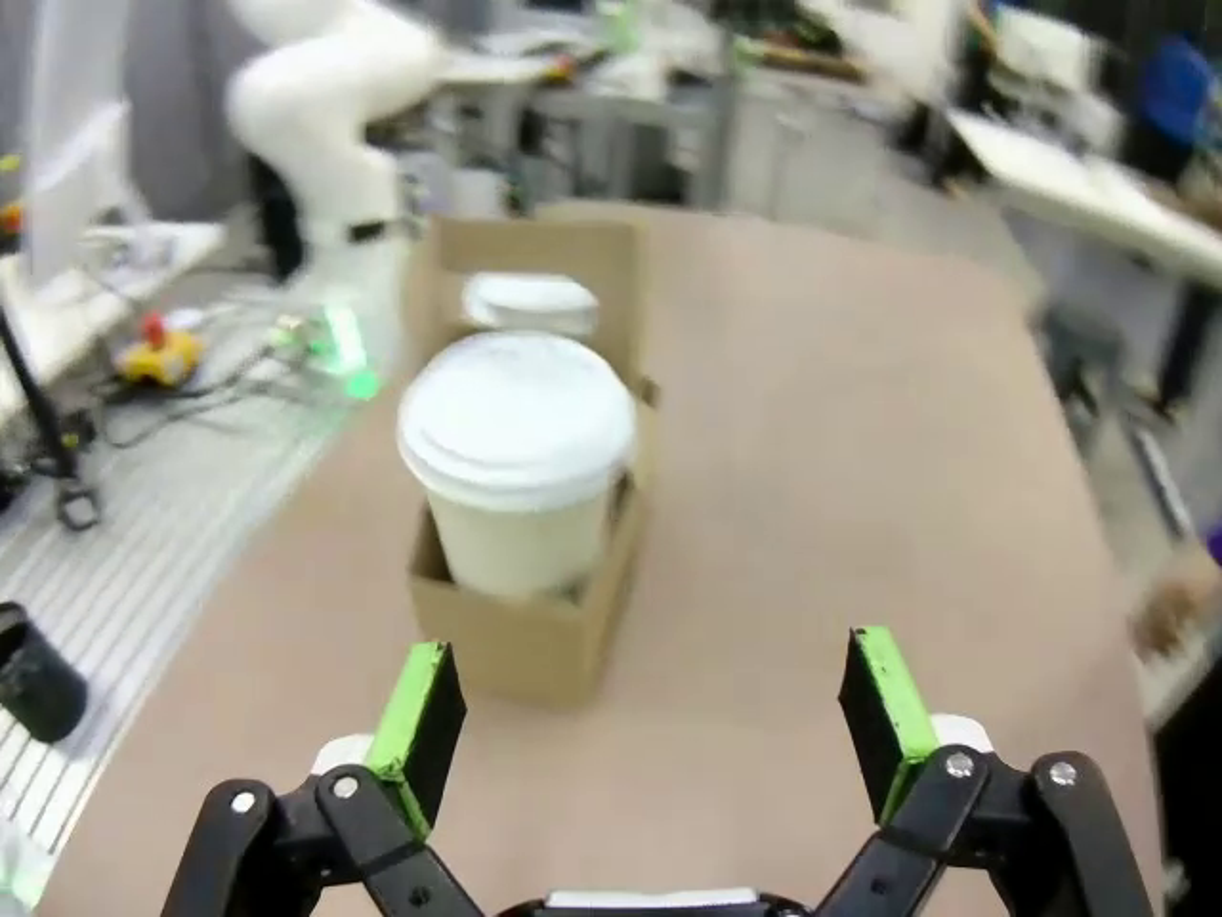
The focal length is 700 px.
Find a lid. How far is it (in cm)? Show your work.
Position in the image: (520, 419)
Edges: (400, 422), (634, 422)
Apparent span = 634 − 400 = 234 px
Actual span ≈ 8.6 cm
Depth = focal length × actual span ÷ apparent span = 700 × 8.6 ÷ 234 = 25.7 cm
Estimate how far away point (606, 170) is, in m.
2.056
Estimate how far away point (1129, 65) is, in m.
3.908
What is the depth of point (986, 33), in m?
2.960
